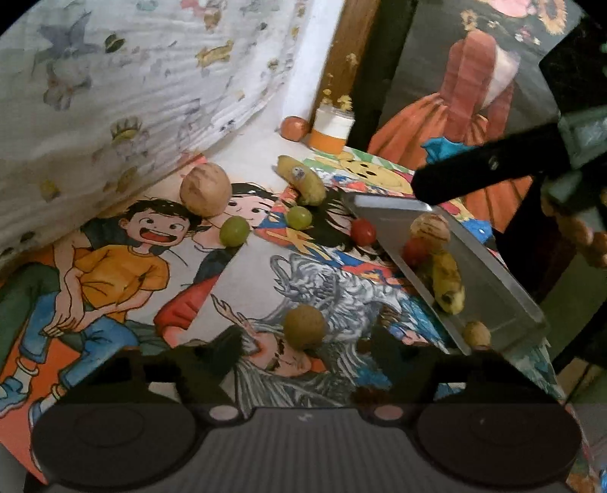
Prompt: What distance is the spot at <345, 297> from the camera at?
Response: As far as I can tell, the spot at <345, 297> is 22.3 cm from the camera.

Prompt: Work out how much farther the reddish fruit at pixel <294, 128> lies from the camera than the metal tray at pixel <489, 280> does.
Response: The depth of the reddish fruit at pixel <294, 128> minus the depth of the metal tray at pixel <489, 280> comes out to 26.2 cm.

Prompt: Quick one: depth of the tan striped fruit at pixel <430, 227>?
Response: The estimated depth of the tan striped fruit at pixel <430, 227> from the camera is 29.5 cm.

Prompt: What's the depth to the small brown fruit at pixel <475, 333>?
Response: The camera sees the small brown fruit at pixel <475, 333> at a depth of 20.1 cm.

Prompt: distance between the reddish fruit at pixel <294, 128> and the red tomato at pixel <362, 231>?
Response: The estimated distance from the red tomato at pixel <362, 231> to the reddish fruit at pixel <294, 128> is 40.5 cm.

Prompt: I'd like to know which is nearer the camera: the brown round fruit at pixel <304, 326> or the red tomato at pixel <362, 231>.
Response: Of the brown round fruit at pixel <304, 326> and the red tomato at pixel <362, 231>, the shallower in depth is the brown round fruit.

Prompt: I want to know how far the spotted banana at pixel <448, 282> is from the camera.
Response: The z-distance from the camera to the spotted banana at pixel <448, 282> is 24.1 cm.

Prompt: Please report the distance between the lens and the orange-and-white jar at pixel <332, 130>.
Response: The orange-and-white jar at pixel <332, 130> sits 54.6 cm from the camera.

